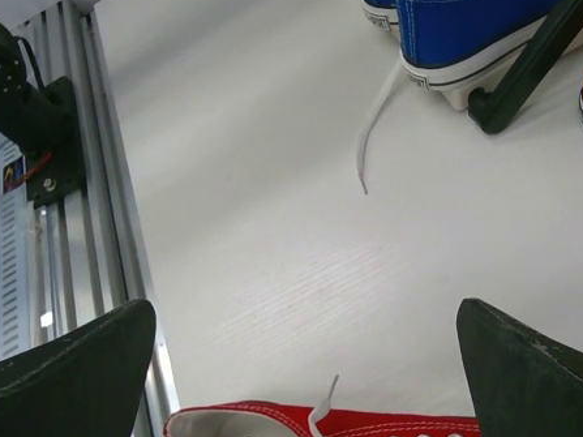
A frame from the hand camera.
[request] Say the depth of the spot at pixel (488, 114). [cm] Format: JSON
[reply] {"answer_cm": 37.7}
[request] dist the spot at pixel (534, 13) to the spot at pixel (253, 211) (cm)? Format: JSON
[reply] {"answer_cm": 26.5}
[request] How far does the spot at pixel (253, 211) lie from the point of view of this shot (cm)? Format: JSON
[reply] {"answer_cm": 44.7}
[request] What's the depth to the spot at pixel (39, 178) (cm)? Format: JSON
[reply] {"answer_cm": 58.2}
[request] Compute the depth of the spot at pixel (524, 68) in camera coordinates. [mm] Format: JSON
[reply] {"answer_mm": 350}
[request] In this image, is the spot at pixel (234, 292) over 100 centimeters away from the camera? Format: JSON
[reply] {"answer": false}
